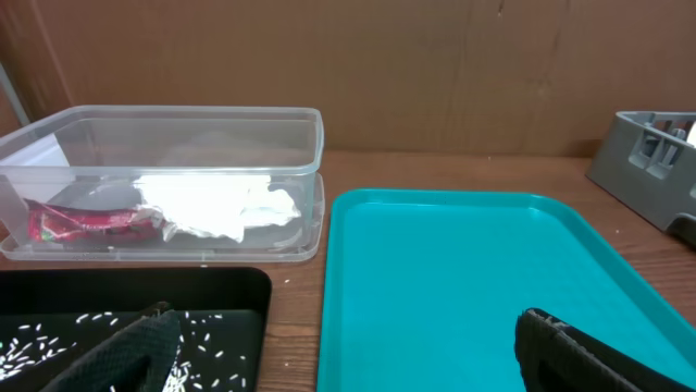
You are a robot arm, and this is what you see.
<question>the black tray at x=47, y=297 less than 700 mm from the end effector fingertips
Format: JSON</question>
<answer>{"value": true}</answer>
